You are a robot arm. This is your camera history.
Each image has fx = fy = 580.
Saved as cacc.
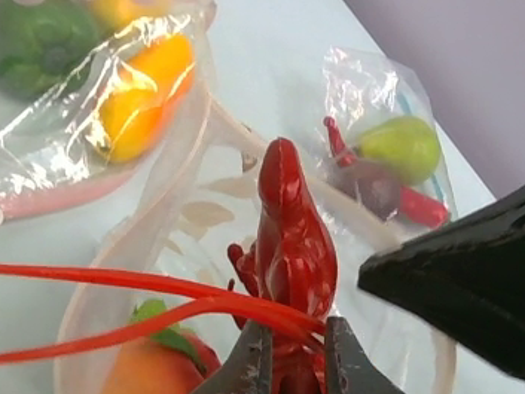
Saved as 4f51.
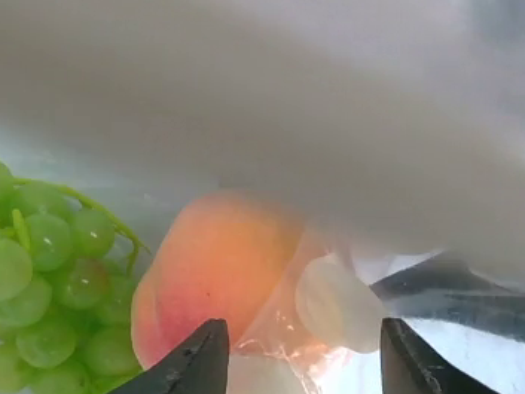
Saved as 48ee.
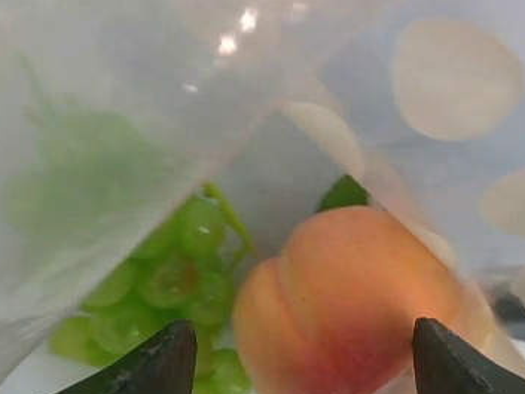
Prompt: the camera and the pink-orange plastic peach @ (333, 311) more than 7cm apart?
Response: yes

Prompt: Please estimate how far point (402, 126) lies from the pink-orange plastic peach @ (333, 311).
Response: 9.7cm

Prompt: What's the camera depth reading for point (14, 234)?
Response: 19.8cm

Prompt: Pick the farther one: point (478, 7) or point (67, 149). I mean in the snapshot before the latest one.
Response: point (478, 7)

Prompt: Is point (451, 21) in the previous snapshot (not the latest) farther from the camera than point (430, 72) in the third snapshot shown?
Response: yes

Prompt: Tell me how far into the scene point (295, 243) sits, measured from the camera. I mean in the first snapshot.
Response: 14.1cm

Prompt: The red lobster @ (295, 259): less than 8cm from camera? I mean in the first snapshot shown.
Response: no

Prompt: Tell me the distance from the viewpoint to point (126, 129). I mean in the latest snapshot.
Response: 20.1cm

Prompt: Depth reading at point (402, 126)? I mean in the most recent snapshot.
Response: 21.4cm

